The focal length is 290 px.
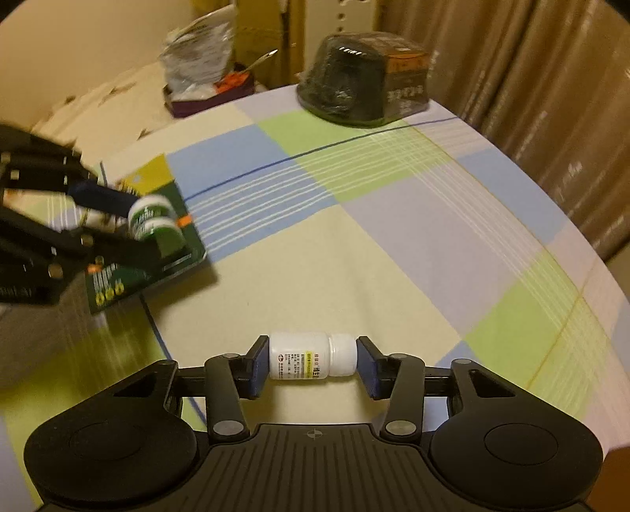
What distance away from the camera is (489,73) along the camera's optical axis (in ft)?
2.61

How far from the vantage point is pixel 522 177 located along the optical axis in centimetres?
30.4

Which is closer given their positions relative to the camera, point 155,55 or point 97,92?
point 97,92

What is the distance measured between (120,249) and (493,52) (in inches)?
51.29

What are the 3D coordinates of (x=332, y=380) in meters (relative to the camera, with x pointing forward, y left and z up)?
(0.159, -0.011, -0.061)

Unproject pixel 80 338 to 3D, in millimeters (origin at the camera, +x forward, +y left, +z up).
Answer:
(148, 155, -44)

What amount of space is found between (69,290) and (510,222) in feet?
1.31

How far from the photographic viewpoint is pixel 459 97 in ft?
3.27

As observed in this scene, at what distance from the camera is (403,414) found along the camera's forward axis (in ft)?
0.20

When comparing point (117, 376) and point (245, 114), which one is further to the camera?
point (245, 114)

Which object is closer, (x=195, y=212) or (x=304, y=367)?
(x=304, y=367)

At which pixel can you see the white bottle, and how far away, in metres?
(305, 355), 0.131 metres

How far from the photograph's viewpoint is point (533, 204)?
0.908 ft

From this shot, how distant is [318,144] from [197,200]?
0.13 m

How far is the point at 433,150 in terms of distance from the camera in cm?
29.3

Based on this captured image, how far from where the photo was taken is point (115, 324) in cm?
15.7

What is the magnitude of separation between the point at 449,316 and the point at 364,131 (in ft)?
0.70

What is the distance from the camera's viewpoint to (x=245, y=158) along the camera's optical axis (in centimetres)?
24.7
